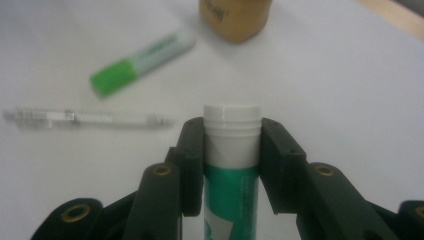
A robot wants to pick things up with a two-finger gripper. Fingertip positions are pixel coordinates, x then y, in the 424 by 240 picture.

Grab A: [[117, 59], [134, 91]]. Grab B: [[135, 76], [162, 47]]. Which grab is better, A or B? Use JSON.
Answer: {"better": "A", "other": "too_narrow"}

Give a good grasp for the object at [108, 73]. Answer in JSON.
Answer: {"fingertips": [[139, 50], [160, 73]]}

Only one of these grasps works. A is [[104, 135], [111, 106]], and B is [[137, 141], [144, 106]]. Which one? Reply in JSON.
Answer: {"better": "A", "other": "off_balance"}

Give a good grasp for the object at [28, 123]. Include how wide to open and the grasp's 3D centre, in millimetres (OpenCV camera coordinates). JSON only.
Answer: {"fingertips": [[82, 139], [91, 101]], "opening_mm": 40, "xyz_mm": [-115, -1, 200]}

